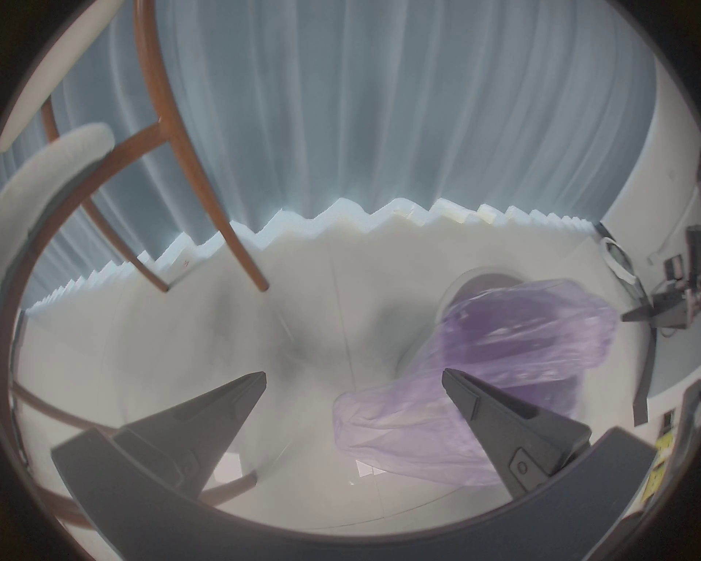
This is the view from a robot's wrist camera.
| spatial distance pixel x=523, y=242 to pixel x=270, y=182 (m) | 0.94 |
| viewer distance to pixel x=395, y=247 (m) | 0.55 |
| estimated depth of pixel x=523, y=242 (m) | 0.59 |
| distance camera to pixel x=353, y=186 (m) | 0.52 |
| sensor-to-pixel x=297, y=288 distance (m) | 0.46 |
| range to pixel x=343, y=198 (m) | 0.57 |
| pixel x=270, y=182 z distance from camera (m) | 0.47 |
